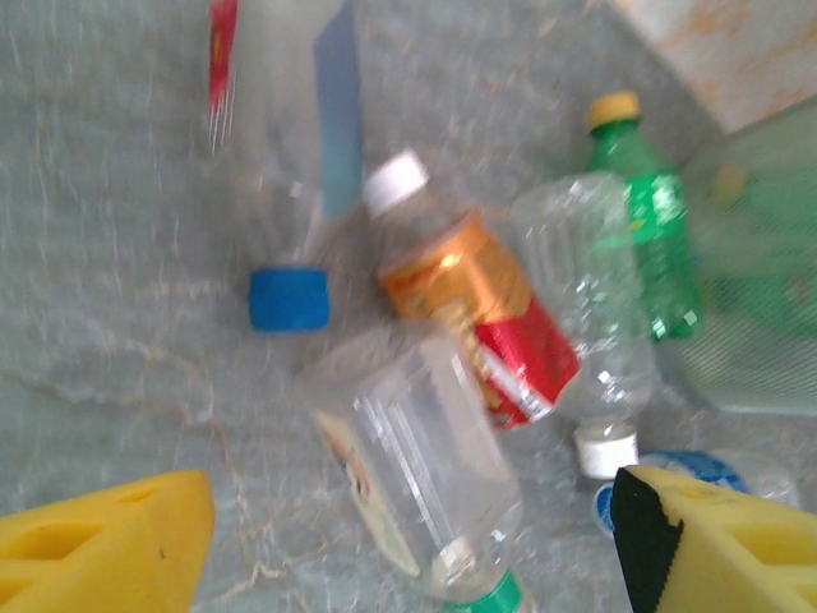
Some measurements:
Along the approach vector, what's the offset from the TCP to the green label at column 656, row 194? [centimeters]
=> 22.9 centimeters.
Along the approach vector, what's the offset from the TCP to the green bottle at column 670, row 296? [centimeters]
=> 20.5 centimeters.
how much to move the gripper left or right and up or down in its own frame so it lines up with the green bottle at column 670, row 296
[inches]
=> 6.2 inches to the right / 2.1 inches down.
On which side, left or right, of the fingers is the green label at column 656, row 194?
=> Right.
